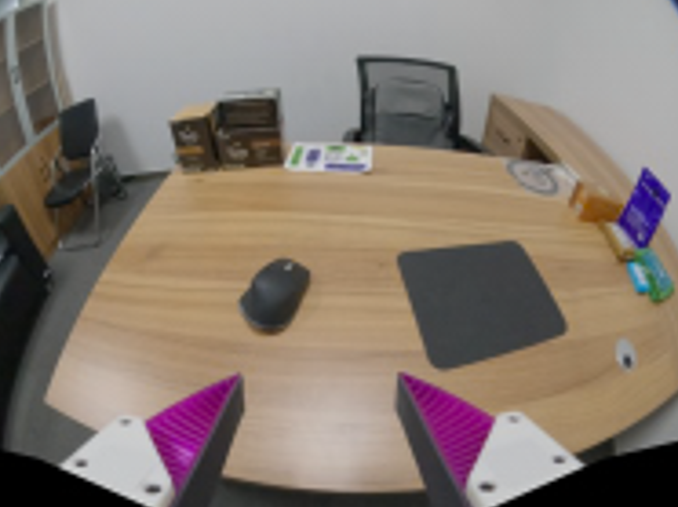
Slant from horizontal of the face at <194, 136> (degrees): 89 deg
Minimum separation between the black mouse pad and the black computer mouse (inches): 5.5 in
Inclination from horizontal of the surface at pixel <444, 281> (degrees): 2 deg
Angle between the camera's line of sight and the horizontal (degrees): 45 deg
